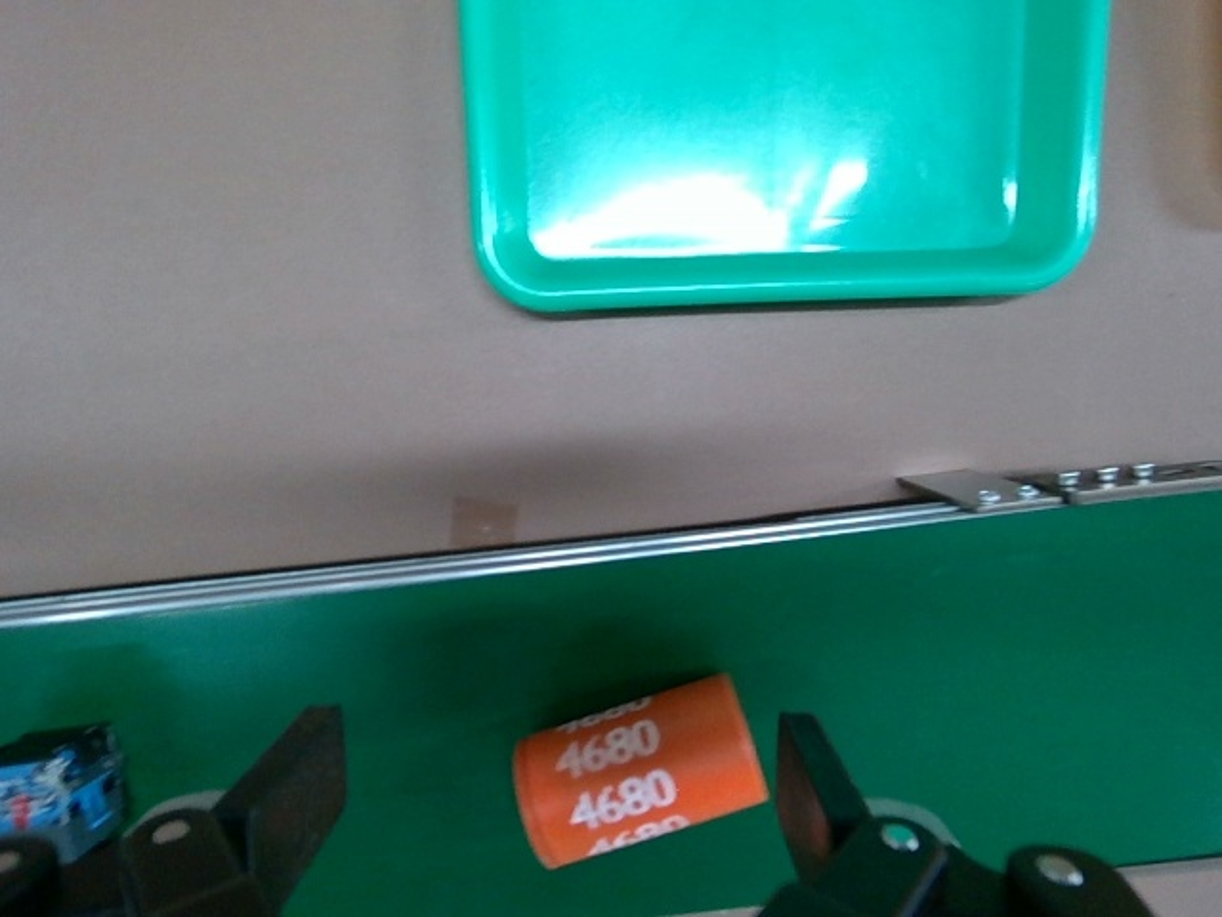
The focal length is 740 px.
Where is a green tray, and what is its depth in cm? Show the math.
Pixel: (676, 151)
Endpoints: (470, 155), (1096, 155)
Span in the image = 1096 − 470 = 626 px
Physical span ≈ 25.2 cm
Depth = focal length × physical span ÷ span in the image = 740 × 25.2 ÷ 626 = 29.8 cm
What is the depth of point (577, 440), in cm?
33.1
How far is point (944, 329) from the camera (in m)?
0.33
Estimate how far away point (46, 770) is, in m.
0.25
